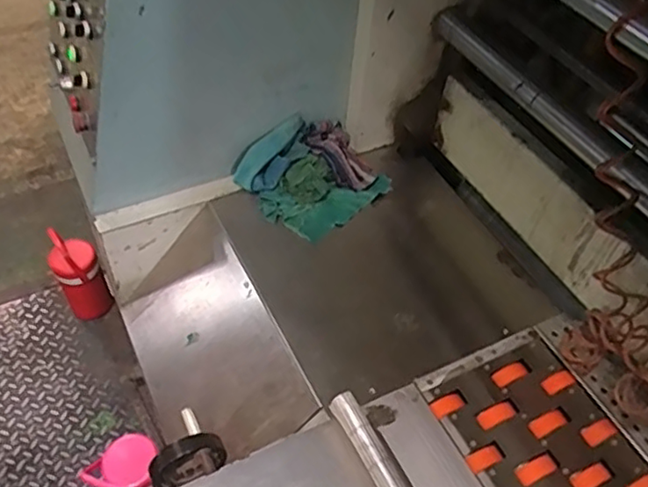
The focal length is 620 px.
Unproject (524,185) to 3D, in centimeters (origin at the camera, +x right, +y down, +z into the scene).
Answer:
(38.3, -11.0, 117.5)

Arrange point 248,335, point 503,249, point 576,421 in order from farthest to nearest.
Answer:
point 503,249, point 248,335, point 576,421

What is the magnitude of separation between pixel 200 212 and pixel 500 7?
2.424ft

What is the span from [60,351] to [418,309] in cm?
109.6

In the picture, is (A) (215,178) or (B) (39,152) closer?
(A) (215,178)

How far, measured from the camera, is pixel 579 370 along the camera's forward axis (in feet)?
3.415

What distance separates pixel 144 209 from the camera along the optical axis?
4.081 feet

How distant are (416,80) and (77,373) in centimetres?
115.6

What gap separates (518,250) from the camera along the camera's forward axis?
1.230 m

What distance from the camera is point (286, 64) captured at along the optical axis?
1196 millimetres

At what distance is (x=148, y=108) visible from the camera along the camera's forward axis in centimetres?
109.1

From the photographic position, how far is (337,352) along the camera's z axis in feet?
3.411

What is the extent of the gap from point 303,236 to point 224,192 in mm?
201

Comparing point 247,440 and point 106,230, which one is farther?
point 106,230

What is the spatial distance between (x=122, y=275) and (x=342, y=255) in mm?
482

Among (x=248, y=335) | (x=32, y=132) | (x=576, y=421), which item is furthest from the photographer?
(x=32, y=132)

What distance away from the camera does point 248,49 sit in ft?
3.698

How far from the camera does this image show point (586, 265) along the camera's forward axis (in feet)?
3.560

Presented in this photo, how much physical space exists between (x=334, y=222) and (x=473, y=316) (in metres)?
0.327

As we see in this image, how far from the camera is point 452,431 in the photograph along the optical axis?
0.967 metres

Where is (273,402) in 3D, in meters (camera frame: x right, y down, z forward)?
(-0.084, 0.264, 1.025)

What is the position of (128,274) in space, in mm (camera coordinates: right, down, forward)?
(-416, 66, 1309)

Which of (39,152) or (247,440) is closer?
(247,440)
